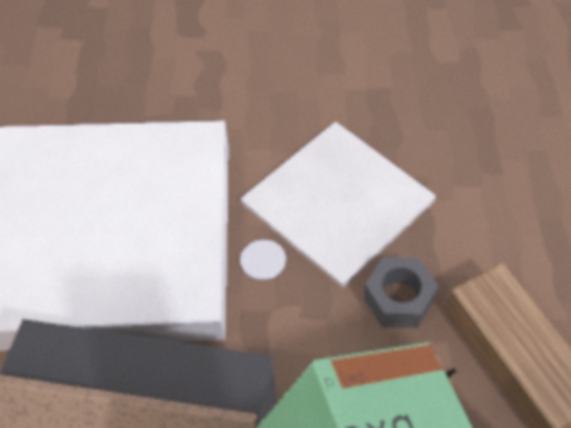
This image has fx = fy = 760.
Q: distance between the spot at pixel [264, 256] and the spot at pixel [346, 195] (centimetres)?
5.9 cm
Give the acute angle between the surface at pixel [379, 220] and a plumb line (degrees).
90°
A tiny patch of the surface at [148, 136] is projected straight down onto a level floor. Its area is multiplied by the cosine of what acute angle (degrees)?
0°
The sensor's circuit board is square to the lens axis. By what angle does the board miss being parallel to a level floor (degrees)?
33°
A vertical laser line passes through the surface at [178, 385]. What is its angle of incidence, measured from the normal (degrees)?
0°
